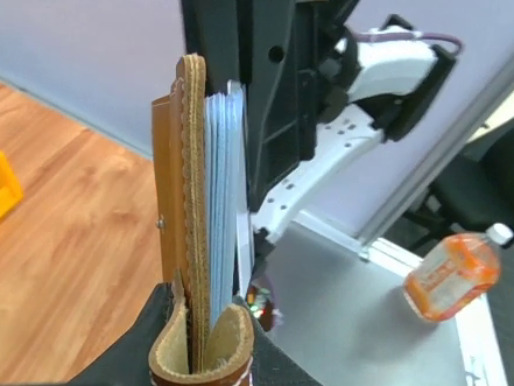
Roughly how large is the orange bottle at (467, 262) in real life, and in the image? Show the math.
Real span ≈ 20.3 cm
Endpoints: (412, 305), (511, 229)
Apparent span = √((511 − 412)² + (305 − 229)²) = 125 px
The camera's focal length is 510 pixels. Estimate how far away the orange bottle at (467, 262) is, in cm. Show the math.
Depth = focal length × real span ÷ apparent span = 510 × 20.3 ÷ 125 = 82.8 cm
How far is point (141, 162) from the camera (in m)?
0.88
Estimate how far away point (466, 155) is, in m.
2.63
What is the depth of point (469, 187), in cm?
236.6
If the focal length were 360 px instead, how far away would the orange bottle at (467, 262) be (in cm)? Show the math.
Depth = focal length × real span ÷ apparent span = 360 × 20.3 ÷ 125 = 58.5 cm
